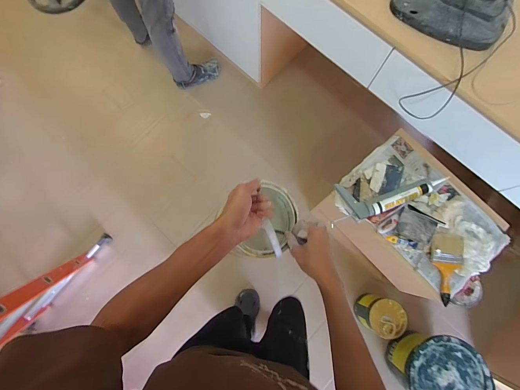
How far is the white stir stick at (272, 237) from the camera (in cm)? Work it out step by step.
Opposite edges: (263, 219), (281, 255)
Physical size ≈ 7.8 cm
Apparent size = √((281 − 263)² + (255 − 219)²) = 40 px
Focal length ≈ 280 px
Depth = focal length × physical size ÷ apparent size = 280 × 7.8 ÷ 40 = 54.6 cm
